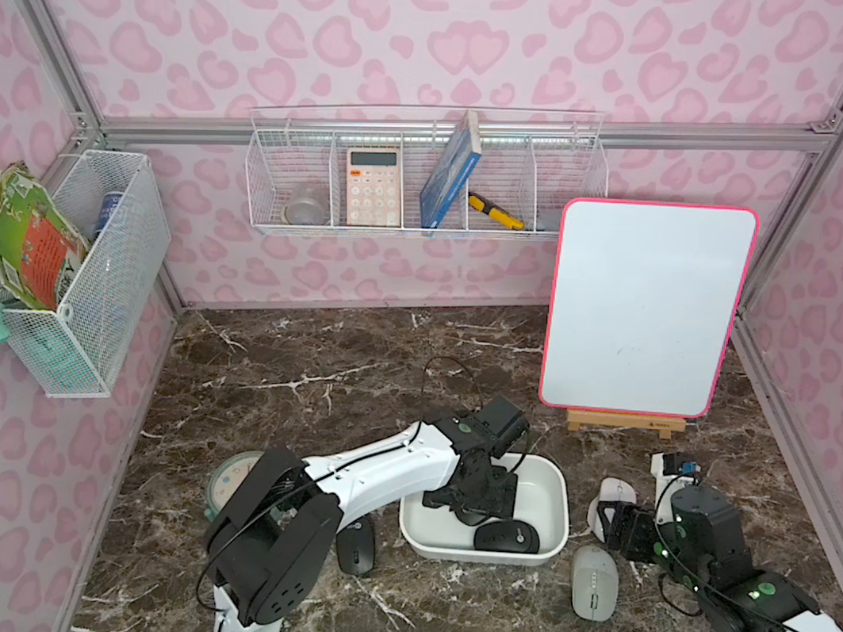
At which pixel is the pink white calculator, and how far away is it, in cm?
(373, 193), 96.8 cm
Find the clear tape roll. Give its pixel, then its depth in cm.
(300, 212), 99.2 cm
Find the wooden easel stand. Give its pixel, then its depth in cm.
(576, 418), 101.5 cm
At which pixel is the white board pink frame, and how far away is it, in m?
(642, 304), 0.924 m
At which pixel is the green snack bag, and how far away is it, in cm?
(35, 245), 75.7 cm
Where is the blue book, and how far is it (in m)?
(446, 184), 0.914 m
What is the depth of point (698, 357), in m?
0.95
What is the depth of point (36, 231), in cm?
76.0
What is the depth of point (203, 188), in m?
1.07
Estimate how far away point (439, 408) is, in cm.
107.1
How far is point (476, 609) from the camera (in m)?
0.84
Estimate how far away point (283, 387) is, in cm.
110.2
